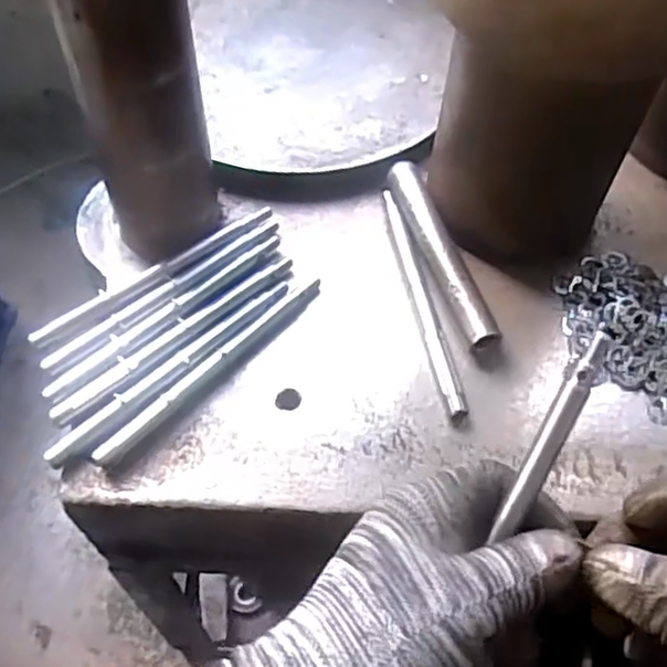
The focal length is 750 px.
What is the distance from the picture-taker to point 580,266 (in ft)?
1.546

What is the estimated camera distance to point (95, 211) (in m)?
0.489

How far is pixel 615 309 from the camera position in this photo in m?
0.440

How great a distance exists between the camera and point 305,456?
402 millimetres

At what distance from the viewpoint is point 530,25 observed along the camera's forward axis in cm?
33.1

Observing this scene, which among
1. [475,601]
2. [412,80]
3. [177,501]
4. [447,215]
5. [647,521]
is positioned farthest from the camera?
[412,80]

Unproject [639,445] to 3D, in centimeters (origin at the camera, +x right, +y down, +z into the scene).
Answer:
(16.9, 6.2, 41.0)

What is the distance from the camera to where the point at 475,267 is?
473 millimetres

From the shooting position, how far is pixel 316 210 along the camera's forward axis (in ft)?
1.628

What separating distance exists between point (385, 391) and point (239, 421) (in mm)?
84

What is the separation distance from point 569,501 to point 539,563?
0.121 m

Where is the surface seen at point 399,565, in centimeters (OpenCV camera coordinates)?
(2.4, 8.4, 27.0)

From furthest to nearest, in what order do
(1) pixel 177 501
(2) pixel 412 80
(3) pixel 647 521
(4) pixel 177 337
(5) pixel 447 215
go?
(2) pixel 412 80, (5) pixel 447 215, (4) pixel 177 337, (1) pixel 177 501, (3) pixel 647 521

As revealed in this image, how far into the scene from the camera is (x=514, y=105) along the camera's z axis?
14.99 inches

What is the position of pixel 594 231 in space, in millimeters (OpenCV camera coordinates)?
(172, -67, 489)

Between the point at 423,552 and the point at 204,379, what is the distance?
0.599 feet

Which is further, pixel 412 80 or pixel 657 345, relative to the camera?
pixel 412 80

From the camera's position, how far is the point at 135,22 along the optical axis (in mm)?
334

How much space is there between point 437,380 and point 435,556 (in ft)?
0.510

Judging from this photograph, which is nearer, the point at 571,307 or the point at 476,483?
the point at 476,483

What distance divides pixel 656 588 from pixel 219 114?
0.390m

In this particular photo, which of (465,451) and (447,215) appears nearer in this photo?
(465,451)

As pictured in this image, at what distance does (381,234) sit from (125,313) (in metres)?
0.169
